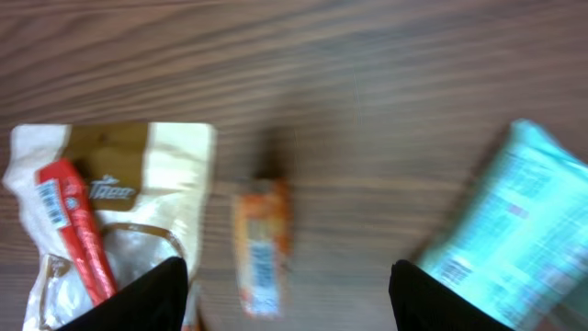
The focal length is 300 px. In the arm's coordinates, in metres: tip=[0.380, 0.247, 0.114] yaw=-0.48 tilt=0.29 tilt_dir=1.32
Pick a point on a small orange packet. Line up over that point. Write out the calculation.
Small orange packet: pixel (260, 199)
Where the gripper would land: (304, 188)
Offset right in the image ≈ -0.022 m
Offset up in the image ≈ 0.004 m
Image right, in the arm's axes = (cos(yaw), sin(yaw)) = (cos(-0.48), sin(-0.48)) = (0.887, -0.462)
Image up, in the arm's axes = (-sin(yaw), cos(yaw)) = (0.462, 0.887)
Move = offset right · image right + offset up · image up = -0.022 · (0.887, -0.462) + 0.004 · (0.462, 0.887) = (-0.018, 0.014) m
New position = tip + move = (0.380, 0.247) + (-0.018, 0.014) = (0.362, 0.261) m
Length of the move = √((-0.018)² + 0.014²) = 0.023 m
Lined up before the move (within 0.02 m)? 0.023 ≥ 0.02, so no
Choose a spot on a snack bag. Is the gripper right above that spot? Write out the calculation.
Snack bag: pixel (140, 161)
Where the gripper would land: (304, 188)
Offset right in the image ≈ -0.114 m
Offset up in the image ≈ 0.020 m
Image right, in the arm's axes = (cos(yaw), sin(yaw)) = (cos(-0.48), sin(-0.48)) = (0.887, -0.462)
Image up, in the arm's axes = (-sin(yaw), cos(yaw)) = (0.462, 0.887)
Move = offset right · image right + offset up · image up = -0.114 · (0.887, -0.462) + 0.020 · (0.462, 0.887) = (-0.092, 0.070) m
New position = tip + move = (0.380, 0.247) + (-0.092, 0.070) = (0.288, 0.317) m
Length of the move = √((-0.092)² + 0.070²) = 0.116 m
Lined up (within 0.02 m)? 0.116 ≥ 0.02, so no
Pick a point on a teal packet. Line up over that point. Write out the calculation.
Teal packet: pixel (509, 262)
Where the gripper would land: (304, 188)
Offset right in the image ≈ 0.131 m
Offset up in the image ≈ -0.040 m
Image right, in the arm's axes = (cos(yaw), sin(yaw)) = (cos(-0.48), sin(-0.48)) = (0.887, -0.462)
Image up, in the arm's axes = (-sin(yaw), cos(yaw)) = (0.462, 0.887)
Move = offset right · image right + offset up · image up = 0.131 · (0.887, -0.462) + (-0.040) · (0.462, 0.887) = (0.098, -0.096) m
New position = tip + move = (0.380, 0.247) + (0.098, -0.096) = (0.478, 0.151) m
Length of the move = √(0.098² + (-0.096)²) = 0.137 m
Lined up before the move (within 0.02 m)? 0.137 ≥ 0.02, so no
